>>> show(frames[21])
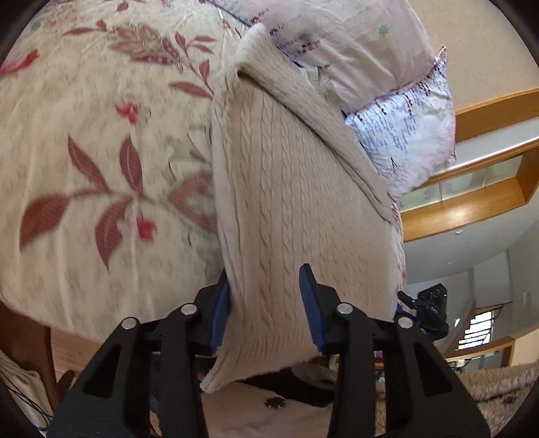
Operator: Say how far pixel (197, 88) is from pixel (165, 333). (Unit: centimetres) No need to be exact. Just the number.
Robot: 17
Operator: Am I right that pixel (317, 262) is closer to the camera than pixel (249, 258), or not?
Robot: Nope
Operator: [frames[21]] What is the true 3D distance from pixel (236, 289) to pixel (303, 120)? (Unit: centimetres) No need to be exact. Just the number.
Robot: 22
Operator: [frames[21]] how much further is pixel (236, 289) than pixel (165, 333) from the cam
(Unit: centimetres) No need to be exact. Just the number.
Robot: 4
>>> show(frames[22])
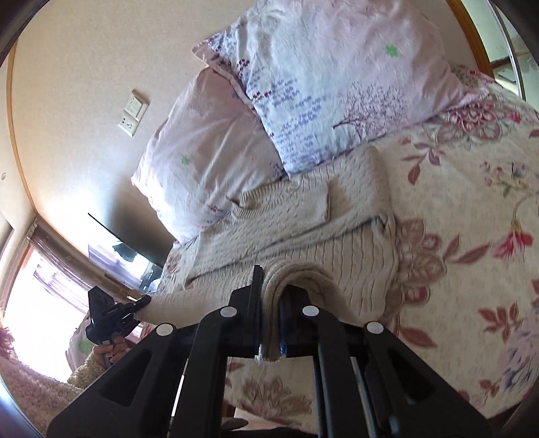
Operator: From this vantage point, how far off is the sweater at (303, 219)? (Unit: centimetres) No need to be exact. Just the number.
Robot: 33
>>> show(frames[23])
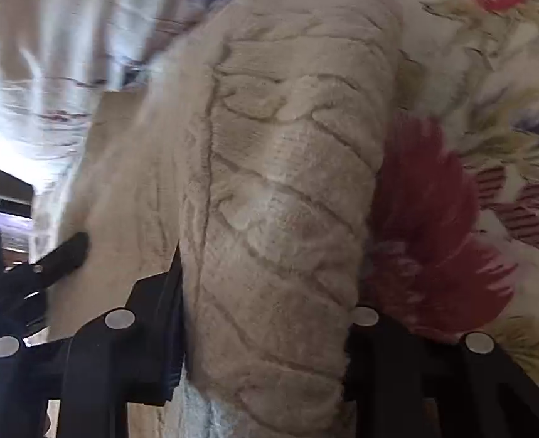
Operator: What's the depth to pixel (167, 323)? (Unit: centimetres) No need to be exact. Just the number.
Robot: 9
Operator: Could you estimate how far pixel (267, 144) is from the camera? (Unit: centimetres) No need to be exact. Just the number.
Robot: 10
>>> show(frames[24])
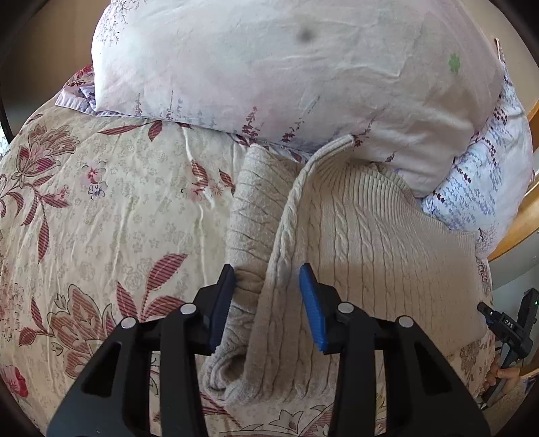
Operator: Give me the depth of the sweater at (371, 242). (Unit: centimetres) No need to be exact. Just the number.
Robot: 17
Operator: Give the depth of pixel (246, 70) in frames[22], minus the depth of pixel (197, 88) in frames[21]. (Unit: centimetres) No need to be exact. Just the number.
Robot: 21
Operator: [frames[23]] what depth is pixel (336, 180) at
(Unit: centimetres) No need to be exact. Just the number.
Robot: 9
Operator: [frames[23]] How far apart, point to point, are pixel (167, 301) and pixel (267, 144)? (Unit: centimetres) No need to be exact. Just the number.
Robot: 5
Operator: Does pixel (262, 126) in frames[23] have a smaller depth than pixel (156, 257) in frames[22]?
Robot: Yep
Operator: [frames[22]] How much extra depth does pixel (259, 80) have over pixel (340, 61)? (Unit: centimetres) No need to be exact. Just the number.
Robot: 10
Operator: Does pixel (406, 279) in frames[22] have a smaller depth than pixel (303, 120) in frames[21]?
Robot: Yep
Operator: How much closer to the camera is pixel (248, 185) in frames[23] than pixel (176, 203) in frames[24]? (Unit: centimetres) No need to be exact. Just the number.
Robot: 5
